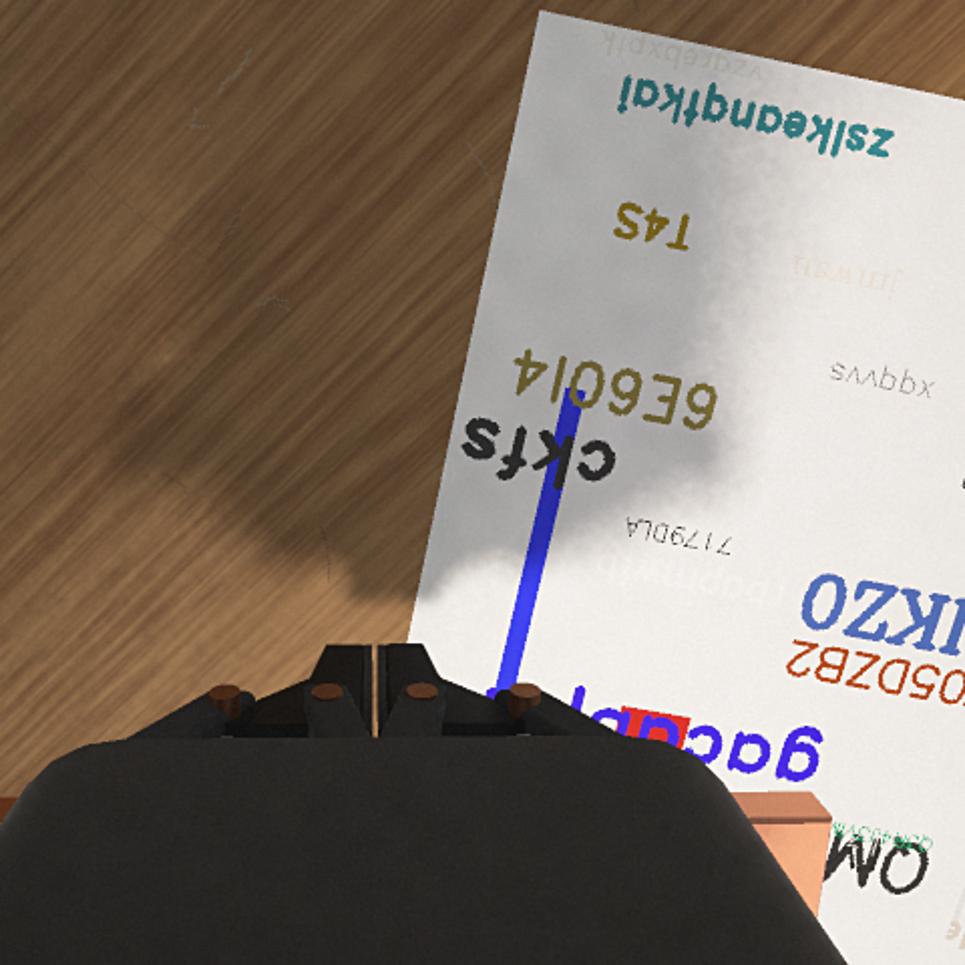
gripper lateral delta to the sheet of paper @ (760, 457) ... right: 7.6 cm
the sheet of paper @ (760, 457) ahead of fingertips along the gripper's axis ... 2.6 cm
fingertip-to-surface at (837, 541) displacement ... right: 9.3 cm, up: 1.7 cm, forward: 2.5 cm
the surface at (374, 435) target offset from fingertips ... right: 0.0 cm, up: 3.9 cm, forward: 2.7 cm
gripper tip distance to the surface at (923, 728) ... 12.0 cm
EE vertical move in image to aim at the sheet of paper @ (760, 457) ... up
